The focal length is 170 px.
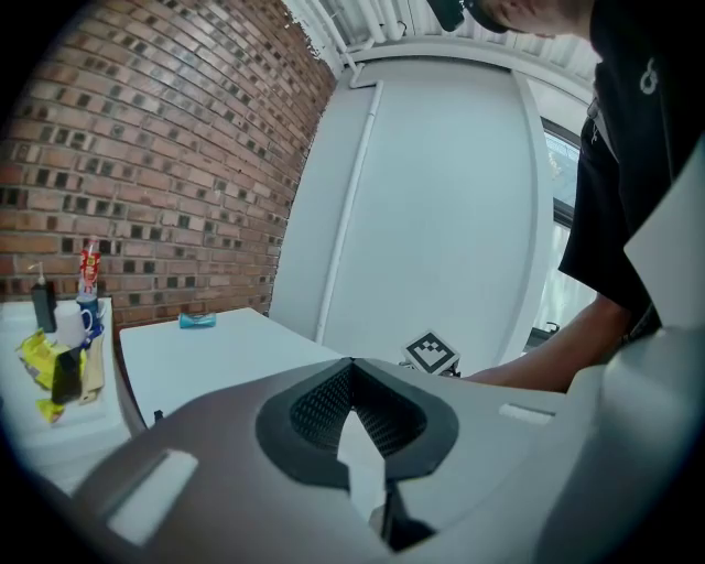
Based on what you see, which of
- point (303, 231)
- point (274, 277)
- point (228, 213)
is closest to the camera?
point (228, 213)

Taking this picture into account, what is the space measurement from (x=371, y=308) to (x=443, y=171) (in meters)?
0.767

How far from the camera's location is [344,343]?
33.84 inches

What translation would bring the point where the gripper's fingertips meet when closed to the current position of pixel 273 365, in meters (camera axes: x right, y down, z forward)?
(-0.257, 0.220, 0.349)

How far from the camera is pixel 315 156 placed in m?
0.909

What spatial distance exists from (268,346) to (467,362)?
87.2 centimetres

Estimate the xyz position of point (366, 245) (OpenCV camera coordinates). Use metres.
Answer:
(0.064, -0.164, 0.809)

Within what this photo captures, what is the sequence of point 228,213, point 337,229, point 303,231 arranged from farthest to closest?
point 303,231, point 337,229, point 228,213

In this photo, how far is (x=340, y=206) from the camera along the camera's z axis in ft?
2.808

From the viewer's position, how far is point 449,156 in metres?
0.650

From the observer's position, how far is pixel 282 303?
1002 millimetres

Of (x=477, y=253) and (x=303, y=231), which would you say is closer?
(x=477, y=253)

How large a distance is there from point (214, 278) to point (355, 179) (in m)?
0.855

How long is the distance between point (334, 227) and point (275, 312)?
25.97 inches

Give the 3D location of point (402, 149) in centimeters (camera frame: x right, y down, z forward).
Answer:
(25.9, -68.0, 72.8)

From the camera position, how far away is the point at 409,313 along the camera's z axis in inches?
29.31

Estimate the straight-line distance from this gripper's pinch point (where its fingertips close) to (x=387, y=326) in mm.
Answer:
712

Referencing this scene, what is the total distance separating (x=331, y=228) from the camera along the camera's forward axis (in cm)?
87.8

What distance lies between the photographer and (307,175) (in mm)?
928

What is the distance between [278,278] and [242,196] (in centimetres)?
52.4

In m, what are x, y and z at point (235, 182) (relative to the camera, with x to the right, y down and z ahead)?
(-0.533, -0.435, 0.597)

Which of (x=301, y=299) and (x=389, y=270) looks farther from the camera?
(x=301, y=299)

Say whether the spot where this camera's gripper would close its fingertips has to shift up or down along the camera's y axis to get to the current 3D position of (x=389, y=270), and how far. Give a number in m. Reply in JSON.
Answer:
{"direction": "up", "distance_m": 0.091}

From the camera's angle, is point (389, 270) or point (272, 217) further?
point (272, 217)

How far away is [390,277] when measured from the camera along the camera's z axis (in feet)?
2.533

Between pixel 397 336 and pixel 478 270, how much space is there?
48.4 centimetres

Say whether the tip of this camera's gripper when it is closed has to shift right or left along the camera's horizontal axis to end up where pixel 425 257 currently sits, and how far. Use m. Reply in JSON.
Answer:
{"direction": "right", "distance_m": 0.320}
